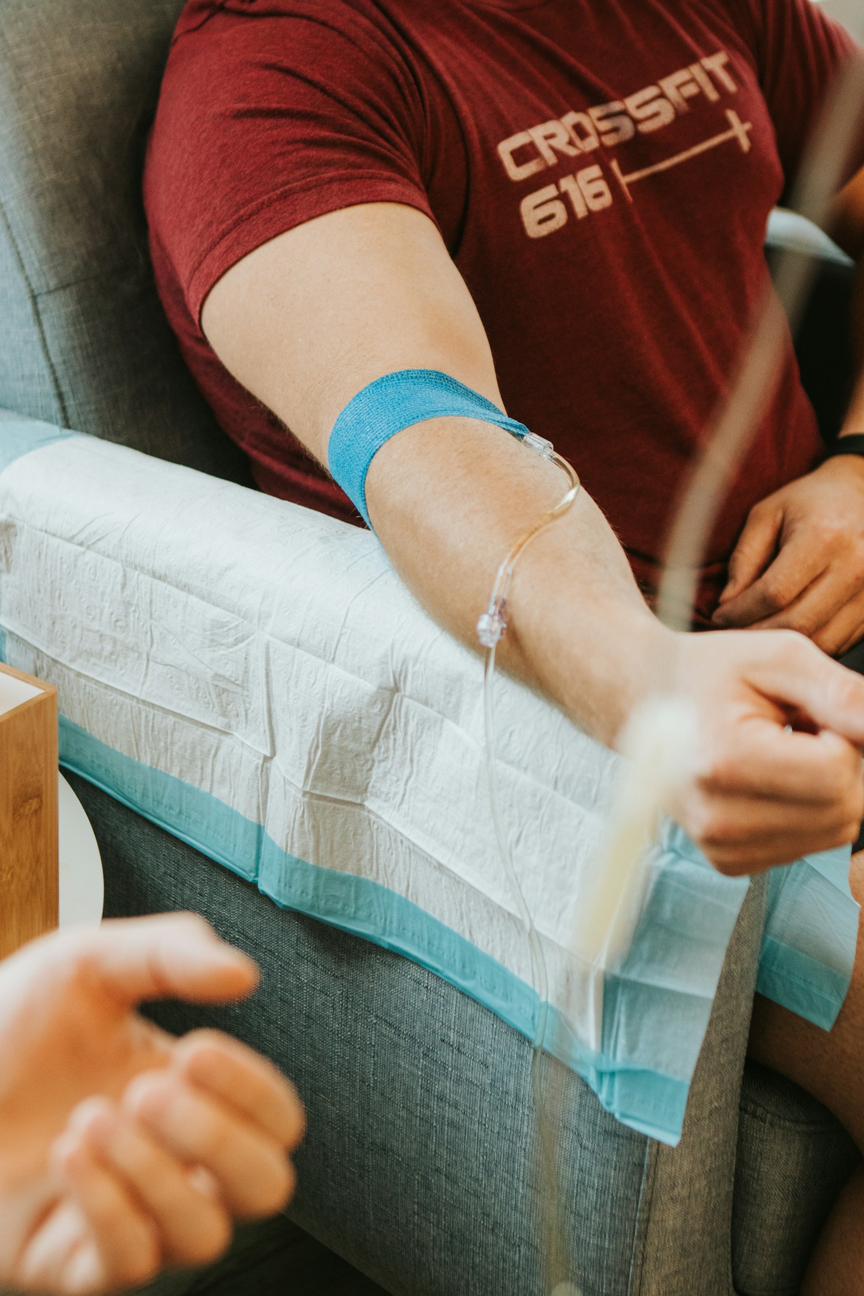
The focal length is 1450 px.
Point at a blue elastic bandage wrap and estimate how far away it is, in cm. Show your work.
Pixel: (395, 416)
Endpoints: (328, 452), (470, 387)
Span in the image = √((470 - 328)² + (452 - 387)²) = 156 px
True span ≈ 9.5 cm
Distance = focal length × true span / span in the image = 1450 × 9.5 / 156 = 88.3 cm
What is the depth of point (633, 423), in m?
1.160
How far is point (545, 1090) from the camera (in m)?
0.915
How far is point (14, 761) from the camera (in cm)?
87.8
